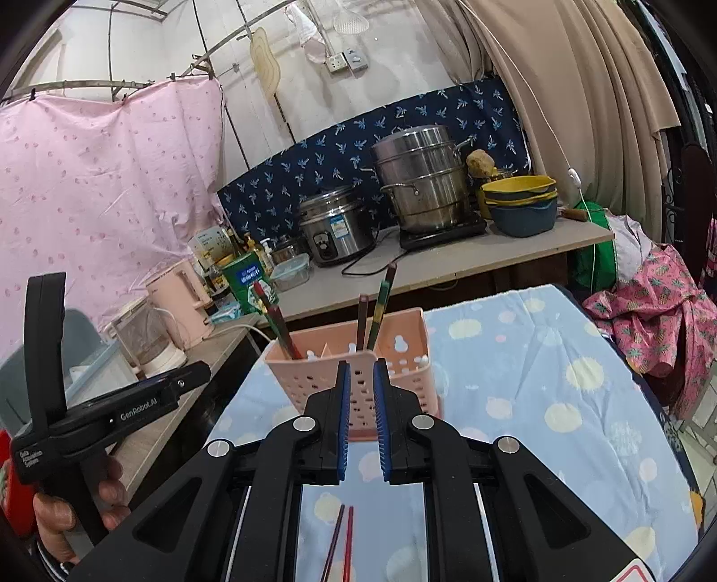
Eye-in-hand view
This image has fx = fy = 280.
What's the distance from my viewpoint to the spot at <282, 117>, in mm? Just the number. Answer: 1100
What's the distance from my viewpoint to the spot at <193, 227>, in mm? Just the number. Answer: 1094
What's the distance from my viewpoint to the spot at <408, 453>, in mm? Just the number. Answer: 67
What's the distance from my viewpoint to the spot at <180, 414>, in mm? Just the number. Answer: 443
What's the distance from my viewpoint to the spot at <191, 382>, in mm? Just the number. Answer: 174
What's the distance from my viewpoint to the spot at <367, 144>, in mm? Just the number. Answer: 1026
